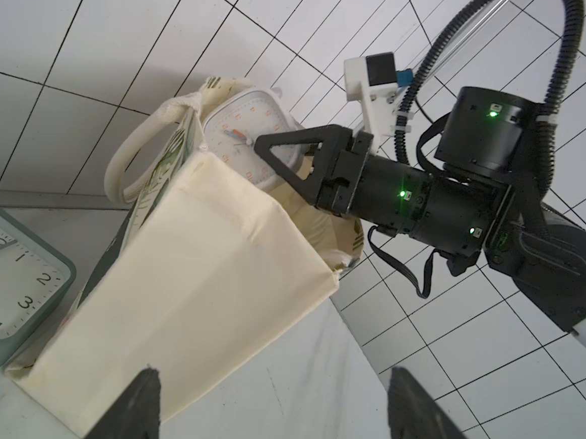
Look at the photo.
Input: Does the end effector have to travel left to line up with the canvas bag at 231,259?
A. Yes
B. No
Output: A. Yes
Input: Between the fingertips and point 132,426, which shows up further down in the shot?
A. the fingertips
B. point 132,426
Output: B. point 132,426
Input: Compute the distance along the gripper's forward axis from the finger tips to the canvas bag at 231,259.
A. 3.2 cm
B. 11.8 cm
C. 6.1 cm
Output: B. 11.8 cm
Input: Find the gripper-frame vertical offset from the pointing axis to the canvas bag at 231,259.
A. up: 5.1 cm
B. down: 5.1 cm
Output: B. down: 5.1 cm
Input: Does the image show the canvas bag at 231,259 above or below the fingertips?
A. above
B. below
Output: A. above
